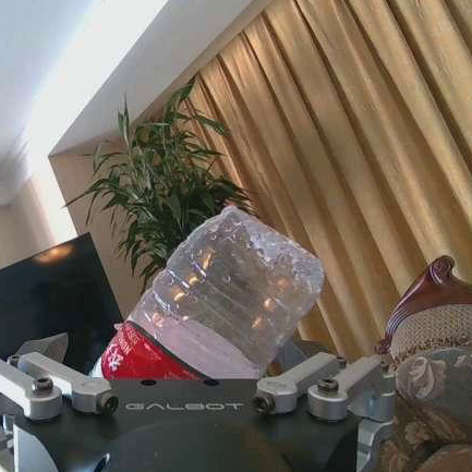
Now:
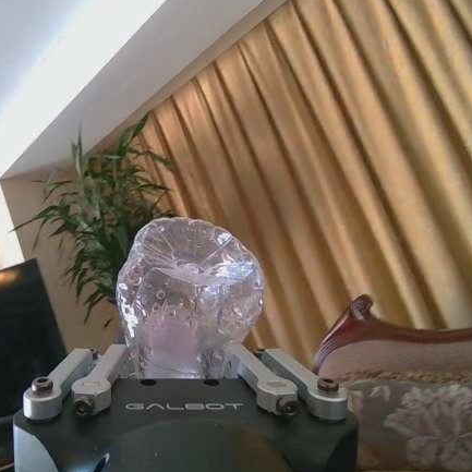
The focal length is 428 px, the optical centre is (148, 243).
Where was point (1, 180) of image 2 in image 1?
[50, 156]
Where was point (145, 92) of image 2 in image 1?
[190, 52]
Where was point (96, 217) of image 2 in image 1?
[147, 188]
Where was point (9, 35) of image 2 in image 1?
[47, 5]
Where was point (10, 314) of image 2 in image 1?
[68, 288]
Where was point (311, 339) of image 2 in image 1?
[381, 305]
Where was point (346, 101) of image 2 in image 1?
[417, 40]
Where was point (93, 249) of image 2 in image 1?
[146, 220]
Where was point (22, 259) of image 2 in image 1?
[75, 235]
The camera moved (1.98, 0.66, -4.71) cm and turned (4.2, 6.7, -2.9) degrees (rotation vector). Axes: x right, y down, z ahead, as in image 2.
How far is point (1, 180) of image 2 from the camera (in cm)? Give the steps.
Match in image 1: (50, 156)
Lens distortion: small
Without the rotation = (50, 156) rotated by (-4.2, -6.7, 2.9) degrees = (1, 180)
Disparity in x = 1 - 1 = 0 px, too small to triangulate
Depth by eye ~ 284.7 cm
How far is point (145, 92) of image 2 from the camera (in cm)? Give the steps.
Match in image 1: (190, 52)
Lens distortion: small
Without the rotation = (190, 52) rotated by (-4.2, -6.7, 2.9) degrees = (148, 90)
Disparity in x = 148 - 145 = 3 px, too small to triangulate
Depth by eye ~ 241.8 cm
